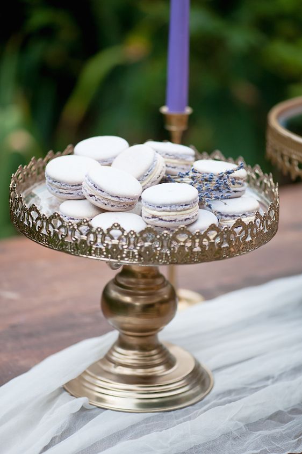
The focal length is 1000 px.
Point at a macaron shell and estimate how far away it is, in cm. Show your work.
Pixel: (169, 195)
Opposite edges: (141, 197), (198, 192)
Apparent size = √((198 − 141)² + (197 − 192)²) = 57 px
True size ≈ 4.4 cm
Depth = focal length × true size / apparent size = 1000 × 4.4 / 57 = 77.2 cm
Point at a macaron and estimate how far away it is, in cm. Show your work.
Pixel: (111, 188)
Opposite edges: (84, 180), (138, 196)
Apparent size = √((138 − 84)² + (196 − 180)²) = 56 px
True size ≈ 4.5 cm
Depth = focal length × true size / apparent size = 1000 × 4.5 / 56 = 80.4 cm
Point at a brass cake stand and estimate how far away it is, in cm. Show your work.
Pixel: (138, 290)
Opposite edges: (70, 146), (179, 406)
Apparent size = √((179 − 70)² + (406 − 146)²) = 282 px
True size ≈ 24.5 cm
Depth = focal length × true size / apparent size = 1000 × 24.5 / 282 = 86.9 cm
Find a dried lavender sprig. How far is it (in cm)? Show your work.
Pixel: (208, 183)
Opposite edges: (164, 180), (242, 184)
Apparent size = √((242 − 164)² + (184 − 180)²) = 78 px
True size ≈ 6.5 cm
Depth = focal length × true size / apparent size = 1000 × 6.5 / 78 = 83.3 cm
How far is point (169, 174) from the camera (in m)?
0.867
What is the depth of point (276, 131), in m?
0.964
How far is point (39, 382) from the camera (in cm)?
87.8
